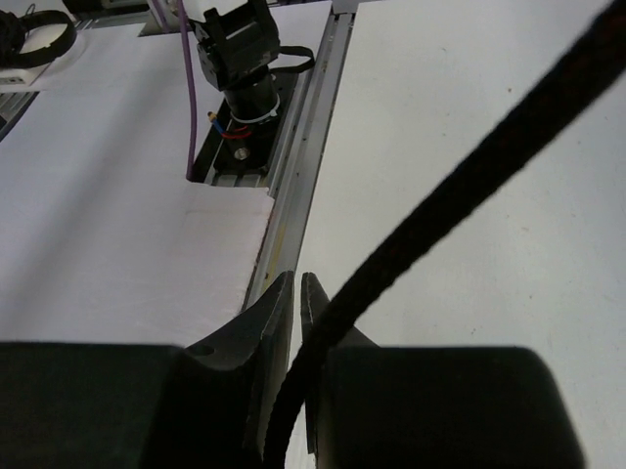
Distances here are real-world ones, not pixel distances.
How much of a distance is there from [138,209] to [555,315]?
43.7cm

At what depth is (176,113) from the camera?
0.551 meters

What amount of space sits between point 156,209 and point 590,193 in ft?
1.476

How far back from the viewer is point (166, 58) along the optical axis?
65.1 cm

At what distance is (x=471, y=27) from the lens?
531 millimetres

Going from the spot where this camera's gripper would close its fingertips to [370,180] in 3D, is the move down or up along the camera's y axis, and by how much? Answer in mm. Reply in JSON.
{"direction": "up", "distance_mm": 81}

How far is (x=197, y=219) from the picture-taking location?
1.393ft

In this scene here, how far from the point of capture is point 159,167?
0.490 m

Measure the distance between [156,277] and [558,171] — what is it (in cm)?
41.2

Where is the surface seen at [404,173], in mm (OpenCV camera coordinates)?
(96, -71, 405)

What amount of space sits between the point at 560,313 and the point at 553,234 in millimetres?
75

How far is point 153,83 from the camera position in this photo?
2.009ft

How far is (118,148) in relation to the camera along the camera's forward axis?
533 mm

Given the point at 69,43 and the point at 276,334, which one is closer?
the point at 276,334

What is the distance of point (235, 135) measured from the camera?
47.3 cm

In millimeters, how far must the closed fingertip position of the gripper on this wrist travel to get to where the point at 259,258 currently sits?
238

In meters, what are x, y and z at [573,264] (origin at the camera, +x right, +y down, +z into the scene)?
(0.216, 0.020, 0.314)

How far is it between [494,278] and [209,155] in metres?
0.355

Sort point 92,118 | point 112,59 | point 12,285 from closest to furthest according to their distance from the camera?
1. point 12,285
2. point 92,118
3. point 112,59

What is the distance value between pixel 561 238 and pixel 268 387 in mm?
347

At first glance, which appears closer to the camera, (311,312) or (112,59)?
(311,312)

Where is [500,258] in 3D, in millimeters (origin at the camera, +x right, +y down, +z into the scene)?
(162, 16, 329)

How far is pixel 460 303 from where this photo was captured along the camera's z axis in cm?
31.4

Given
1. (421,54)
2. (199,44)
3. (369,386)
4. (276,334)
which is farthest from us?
(421,54)

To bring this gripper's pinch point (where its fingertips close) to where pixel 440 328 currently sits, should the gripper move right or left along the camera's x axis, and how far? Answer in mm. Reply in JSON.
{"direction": "right", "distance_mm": 108}

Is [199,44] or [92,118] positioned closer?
[199,44]

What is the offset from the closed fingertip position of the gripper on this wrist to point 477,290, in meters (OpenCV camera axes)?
(0.143, 0.025, 0.168)
